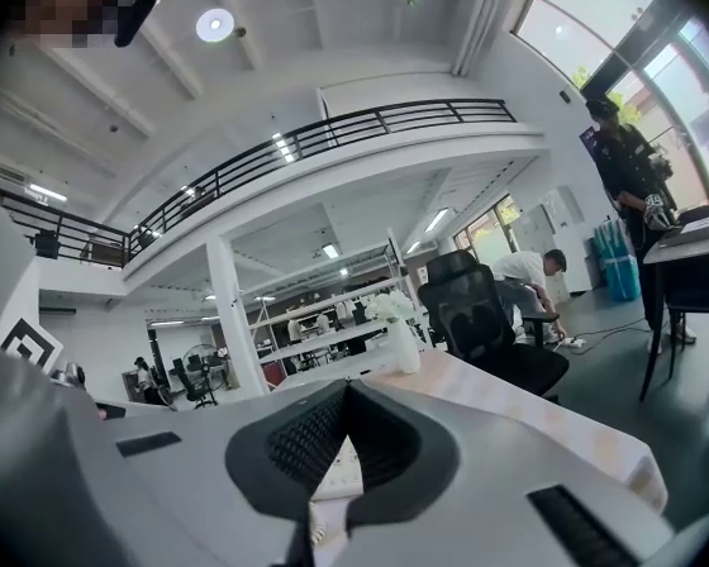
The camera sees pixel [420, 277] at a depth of 5.856 metres.
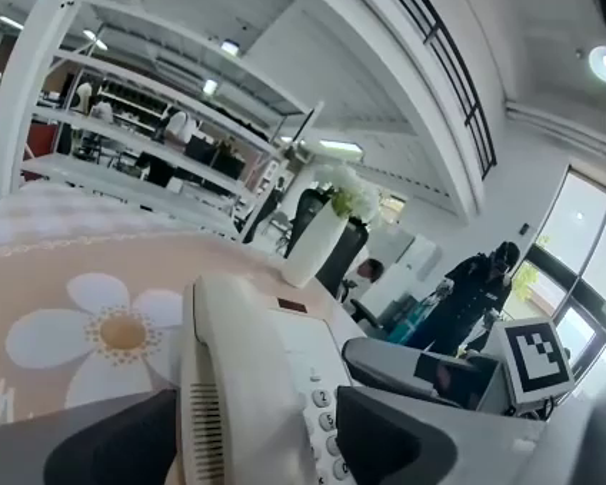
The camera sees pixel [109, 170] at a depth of 1.554 metres.
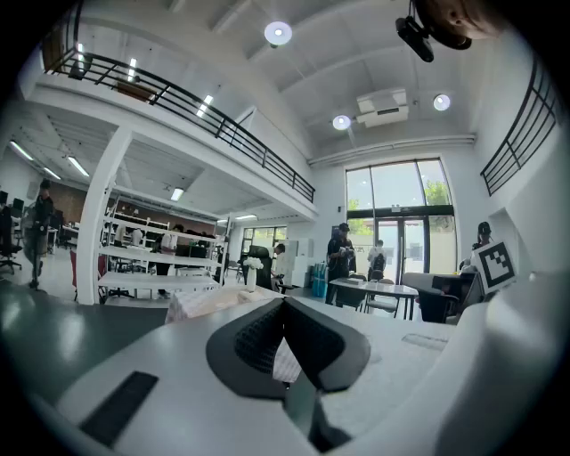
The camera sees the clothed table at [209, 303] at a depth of 0.664 metres.
